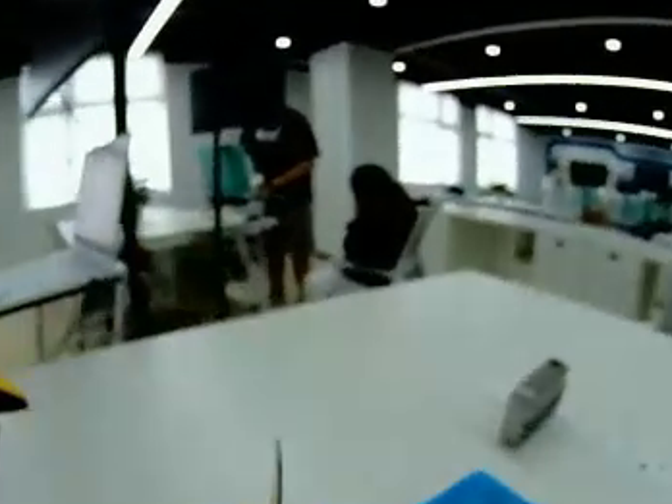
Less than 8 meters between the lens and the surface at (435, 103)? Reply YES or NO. YES
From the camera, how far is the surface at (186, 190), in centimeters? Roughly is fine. 430 centimeters
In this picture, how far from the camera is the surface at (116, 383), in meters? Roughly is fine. 0.49 meters
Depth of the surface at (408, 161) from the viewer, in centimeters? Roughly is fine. 519 centimeters
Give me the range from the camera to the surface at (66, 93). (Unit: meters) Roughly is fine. 3.40 meters
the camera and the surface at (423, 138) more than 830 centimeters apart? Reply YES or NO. NO
